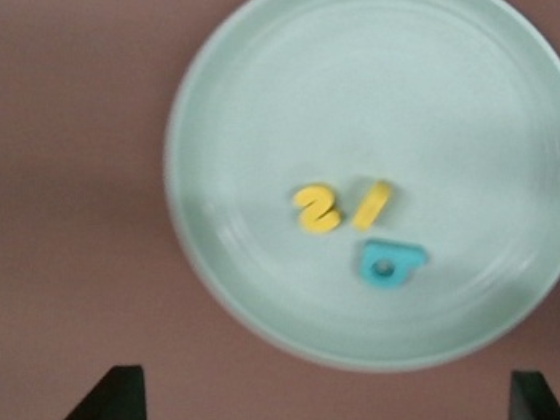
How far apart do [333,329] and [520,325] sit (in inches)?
3.94

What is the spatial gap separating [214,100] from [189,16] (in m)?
0.045

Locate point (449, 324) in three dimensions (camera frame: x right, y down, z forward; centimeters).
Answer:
(8.8, 5.9, 32.0)

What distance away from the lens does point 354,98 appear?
0.300 metres

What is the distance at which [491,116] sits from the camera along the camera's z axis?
0.945 feet

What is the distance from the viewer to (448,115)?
0.293m

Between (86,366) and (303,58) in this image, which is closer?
(303,58)

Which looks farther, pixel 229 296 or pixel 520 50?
pixel 229 296

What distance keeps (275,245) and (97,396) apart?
0.642 ft

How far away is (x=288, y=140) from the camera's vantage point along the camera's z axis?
1.029 feet

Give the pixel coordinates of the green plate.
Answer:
[387, 58]

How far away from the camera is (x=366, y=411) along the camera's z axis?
1.184ft

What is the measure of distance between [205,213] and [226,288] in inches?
1.58

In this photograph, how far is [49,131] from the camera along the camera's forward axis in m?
0.345

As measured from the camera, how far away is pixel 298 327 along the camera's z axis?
13.15 inches

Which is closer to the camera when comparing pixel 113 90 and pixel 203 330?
pixel 113 90

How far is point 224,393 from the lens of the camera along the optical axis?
37.6 centimetres

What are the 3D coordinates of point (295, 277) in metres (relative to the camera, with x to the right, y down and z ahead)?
(0.009, 0.035, 0.336)
